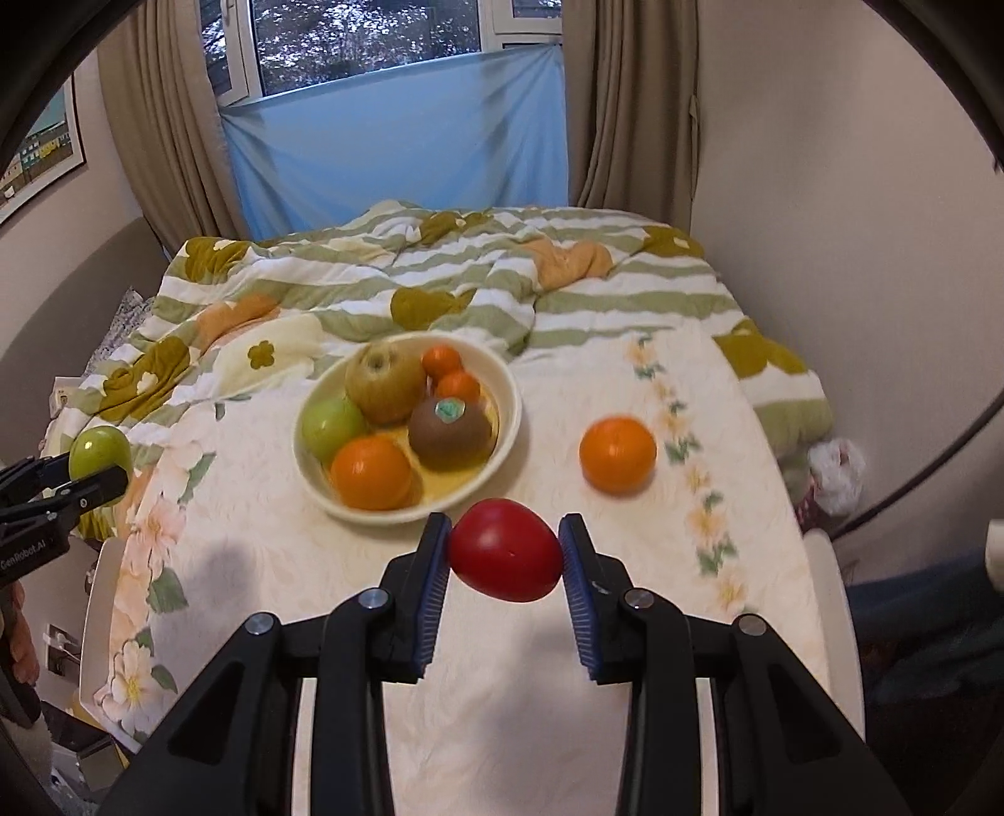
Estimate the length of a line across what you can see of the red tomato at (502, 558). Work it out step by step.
True size ≈ 2.8 cm
Edges: (480, 592), (533, 512)
Apparent size = sqrt((533 - 480)^2 + (592 - 512)^2) = 96 px
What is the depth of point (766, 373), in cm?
47.9
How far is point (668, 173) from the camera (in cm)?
107.4
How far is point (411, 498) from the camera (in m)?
0.287
